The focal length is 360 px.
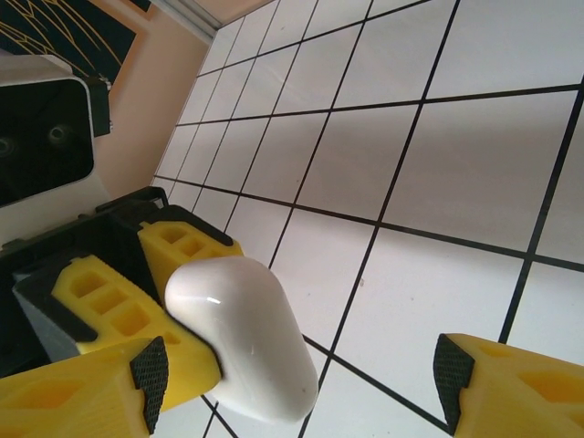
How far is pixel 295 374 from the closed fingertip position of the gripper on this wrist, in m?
0.02

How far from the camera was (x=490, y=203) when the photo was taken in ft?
0.70

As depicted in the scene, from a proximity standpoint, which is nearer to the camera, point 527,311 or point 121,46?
point 527,311

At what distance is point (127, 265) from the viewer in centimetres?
16.2

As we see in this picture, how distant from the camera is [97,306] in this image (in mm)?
115

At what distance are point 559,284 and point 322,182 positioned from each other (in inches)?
7.60

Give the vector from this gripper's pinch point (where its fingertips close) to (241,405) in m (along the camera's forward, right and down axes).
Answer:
(0.020, -0.018, 0.023)

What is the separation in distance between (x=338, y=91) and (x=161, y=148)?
17.54 inches

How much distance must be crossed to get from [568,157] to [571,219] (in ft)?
0.12

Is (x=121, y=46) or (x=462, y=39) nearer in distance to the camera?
(x=462, y=39)

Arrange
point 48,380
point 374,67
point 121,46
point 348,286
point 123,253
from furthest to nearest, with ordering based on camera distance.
1. point 121,46
2. point 374,67
3. point 348,286
4. point 123,253
5. point 48,380

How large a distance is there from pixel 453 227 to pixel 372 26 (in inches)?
9.05

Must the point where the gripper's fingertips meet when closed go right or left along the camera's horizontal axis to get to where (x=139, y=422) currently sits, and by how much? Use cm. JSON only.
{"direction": "left", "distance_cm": 3.6}

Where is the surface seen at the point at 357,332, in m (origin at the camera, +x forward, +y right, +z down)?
(0.247, 0.045, 0.075)

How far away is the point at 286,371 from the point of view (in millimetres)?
110

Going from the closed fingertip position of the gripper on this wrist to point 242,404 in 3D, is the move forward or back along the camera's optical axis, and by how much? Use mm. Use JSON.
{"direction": "forward", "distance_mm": 19}

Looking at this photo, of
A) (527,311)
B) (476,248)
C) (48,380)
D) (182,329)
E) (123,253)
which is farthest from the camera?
(476,248)

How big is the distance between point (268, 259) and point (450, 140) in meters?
0.18

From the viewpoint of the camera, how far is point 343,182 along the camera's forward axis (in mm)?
304

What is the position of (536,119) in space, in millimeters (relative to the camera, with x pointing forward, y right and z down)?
(209, 143, -61)

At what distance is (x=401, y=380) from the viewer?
21.4 cm

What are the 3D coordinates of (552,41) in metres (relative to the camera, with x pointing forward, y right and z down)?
(0.218, 0.159, -0.110)

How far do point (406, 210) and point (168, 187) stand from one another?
43.9cm

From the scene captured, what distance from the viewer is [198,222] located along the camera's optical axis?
6.25 inches

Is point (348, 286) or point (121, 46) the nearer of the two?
point (348, 286)

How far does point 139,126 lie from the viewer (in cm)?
68.5

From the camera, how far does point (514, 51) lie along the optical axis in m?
0.23
